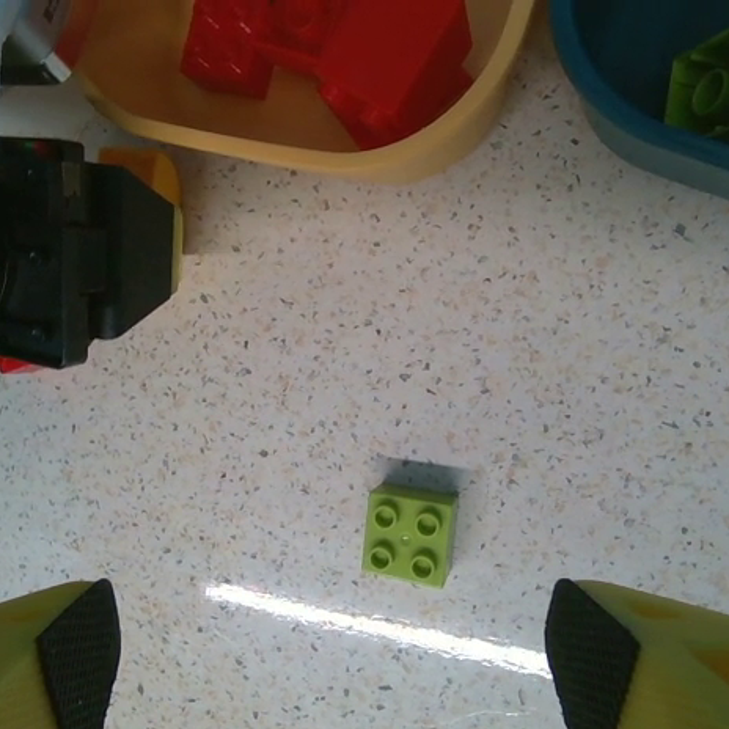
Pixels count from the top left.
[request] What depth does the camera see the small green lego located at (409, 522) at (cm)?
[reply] Roughly 23.0 cm.
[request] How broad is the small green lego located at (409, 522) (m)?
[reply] It's about 0.033 m across.
